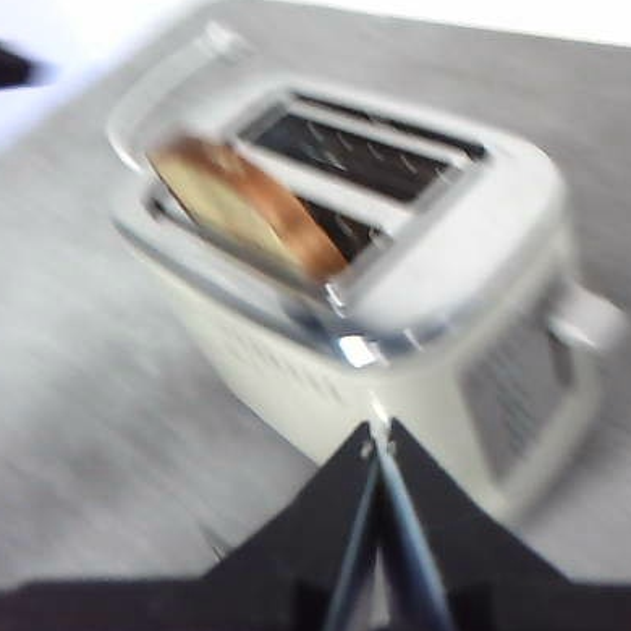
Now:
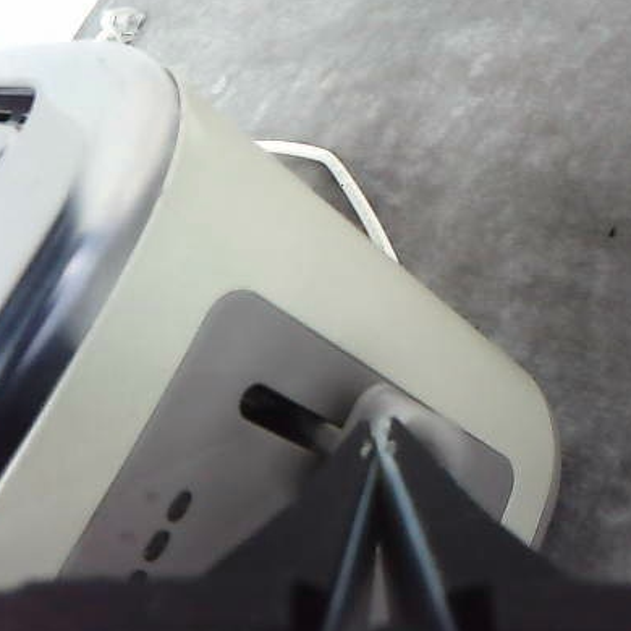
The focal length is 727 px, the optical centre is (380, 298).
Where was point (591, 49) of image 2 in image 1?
[619, 195]
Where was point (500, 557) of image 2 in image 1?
on the gripper
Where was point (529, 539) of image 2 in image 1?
[577, 416]
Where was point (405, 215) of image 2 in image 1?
hidden
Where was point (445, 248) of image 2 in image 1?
hidden
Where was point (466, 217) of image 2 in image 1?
hidden
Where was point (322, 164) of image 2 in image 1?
hidden
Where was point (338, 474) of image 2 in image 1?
on the gripper
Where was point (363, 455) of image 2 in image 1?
on the gripper
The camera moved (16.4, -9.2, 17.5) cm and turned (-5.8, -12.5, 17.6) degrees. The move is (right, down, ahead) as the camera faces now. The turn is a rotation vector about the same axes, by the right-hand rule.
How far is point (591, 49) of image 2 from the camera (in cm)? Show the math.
In image 1: (619, 195)
Lens distortion: small
Corrected for the turn = (619, 195) rotated by (5.8, 12.5, -17.6) degrees = (756, 2)
Parallax in x = 756 - 591 = 165 px
Pixels from centre = 756 - 380 = 376 px
Depth = (focal length * move right - pixels from centre * move ahead) / parallax = (727 * 16.4 - 376 * 17.5) / 165 = (11922.8 - 6580) / 165 = 5342.8 / 165 = 32.4 cm
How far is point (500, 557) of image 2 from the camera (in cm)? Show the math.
In image 1: it moves with the camera, so can't triangulate
Depth ~ 8.4 cm
